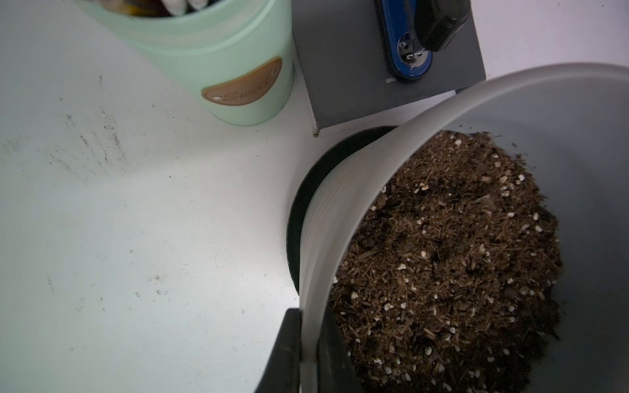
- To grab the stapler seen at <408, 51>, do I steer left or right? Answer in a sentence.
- Measured against the claw, the stapler seen at <408, 51> lies right.
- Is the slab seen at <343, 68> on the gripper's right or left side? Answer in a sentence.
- Horizontally, the slab seen at <343, 68> is offset from the gripper to the right.
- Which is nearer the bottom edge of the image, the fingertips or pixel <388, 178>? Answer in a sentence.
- The fingertips are closer to the bottom edge than pixel <388, 178>.
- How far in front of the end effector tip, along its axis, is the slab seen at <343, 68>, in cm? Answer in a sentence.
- In the gripper's forward direction, the gap from the tips to the slab seen at <343, 68> measures 16.3 cm.
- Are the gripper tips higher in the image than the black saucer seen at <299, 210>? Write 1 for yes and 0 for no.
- 0.
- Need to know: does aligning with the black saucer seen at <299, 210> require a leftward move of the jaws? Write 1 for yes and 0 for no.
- 1
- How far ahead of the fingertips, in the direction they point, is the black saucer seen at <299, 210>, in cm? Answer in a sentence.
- The along-axis distance from the fingertips to the black saucer seen at <299, 210> works out to 14.5 cm.
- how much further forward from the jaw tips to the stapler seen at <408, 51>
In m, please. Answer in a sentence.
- The remaining forward travel before the fingers are even with the stapler seen at <408, 51> is 0.162 m.
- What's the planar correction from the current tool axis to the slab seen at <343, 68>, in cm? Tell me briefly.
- It's 3.0 cm to the right and 9.3 cm up.
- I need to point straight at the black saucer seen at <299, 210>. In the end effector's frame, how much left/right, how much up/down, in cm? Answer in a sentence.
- The gripper should go 1.2 cm to the left and 3.5 cm down.
